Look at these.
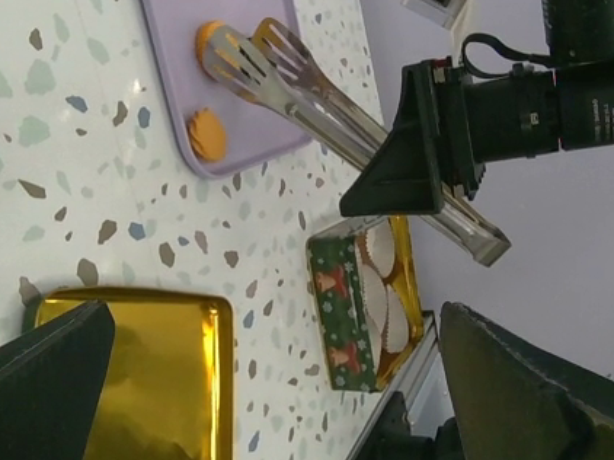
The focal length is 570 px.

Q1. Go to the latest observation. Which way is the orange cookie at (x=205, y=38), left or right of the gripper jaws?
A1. Left.

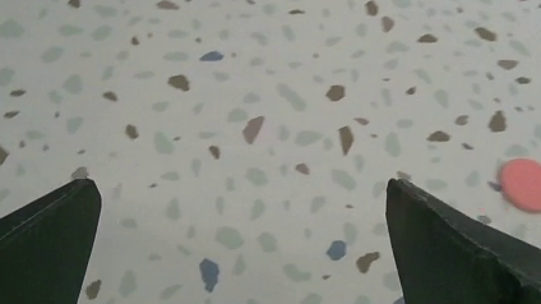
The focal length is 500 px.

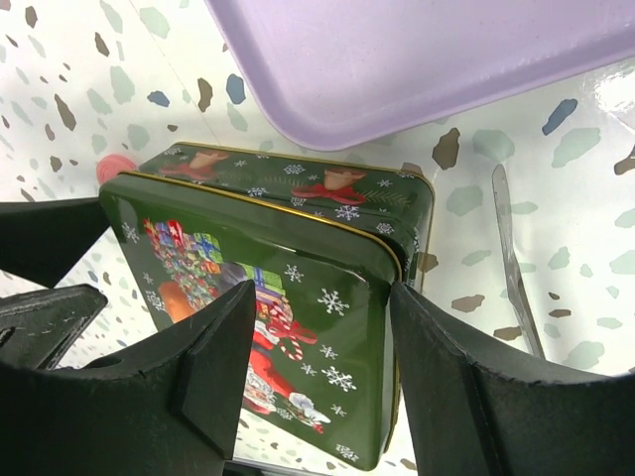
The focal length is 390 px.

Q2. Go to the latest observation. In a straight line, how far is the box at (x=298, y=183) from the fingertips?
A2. Approximately 6.2 centimeters.

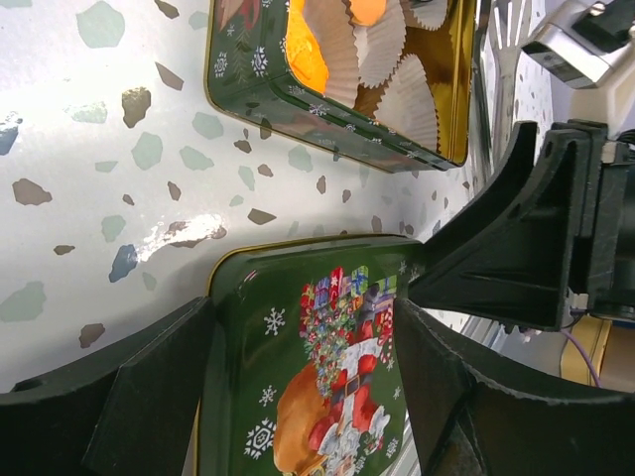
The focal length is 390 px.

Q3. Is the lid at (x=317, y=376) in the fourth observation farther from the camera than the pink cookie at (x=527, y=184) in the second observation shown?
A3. No.

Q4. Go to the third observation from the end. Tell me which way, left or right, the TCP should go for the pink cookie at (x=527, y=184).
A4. Right.

